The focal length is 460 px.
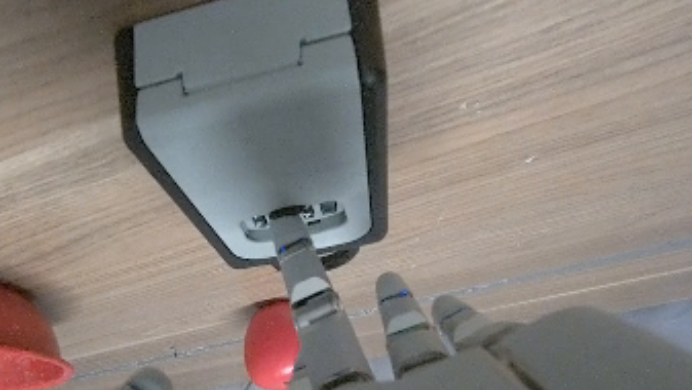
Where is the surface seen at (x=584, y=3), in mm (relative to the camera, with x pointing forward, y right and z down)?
(188, 83, -60)

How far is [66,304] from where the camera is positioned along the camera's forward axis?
0.34m

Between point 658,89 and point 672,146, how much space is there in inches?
2.69

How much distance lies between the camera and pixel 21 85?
162 millimetres

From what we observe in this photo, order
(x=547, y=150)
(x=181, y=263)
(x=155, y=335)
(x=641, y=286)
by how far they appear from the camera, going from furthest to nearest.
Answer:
1. (x=641, y=286)
2. (x=155, y=335)
3. (x=181, y=263)
4. (x=547, y=150)

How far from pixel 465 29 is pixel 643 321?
0.64 meters

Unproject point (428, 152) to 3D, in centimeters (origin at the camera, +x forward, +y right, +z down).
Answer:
(25.1, 4.1, -1.8)

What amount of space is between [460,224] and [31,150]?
0.27m

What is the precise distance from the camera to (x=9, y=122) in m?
0.17

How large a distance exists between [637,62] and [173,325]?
0.40 meters

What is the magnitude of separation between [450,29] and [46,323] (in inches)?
12.47

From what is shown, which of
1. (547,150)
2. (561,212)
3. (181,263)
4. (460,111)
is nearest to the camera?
(460,111)

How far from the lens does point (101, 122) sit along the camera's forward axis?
0.18 m

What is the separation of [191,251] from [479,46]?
205mm

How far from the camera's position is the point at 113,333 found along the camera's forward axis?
1.387 feet

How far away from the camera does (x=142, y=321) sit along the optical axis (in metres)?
0.40

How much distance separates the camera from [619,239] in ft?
1.34

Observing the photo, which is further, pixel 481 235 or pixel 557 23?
pixel 481 235

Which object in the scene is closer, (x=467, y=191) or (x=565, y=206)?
(x=467, y=191)

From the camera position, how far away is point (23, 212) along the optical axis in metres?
0.23

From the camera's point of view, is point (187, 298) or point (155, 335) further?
point (155, 335)

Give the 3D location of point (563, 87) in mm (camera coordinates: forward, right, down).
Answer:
(226, 93, -41)

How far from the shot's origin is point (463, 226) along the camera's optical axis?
34.0cm
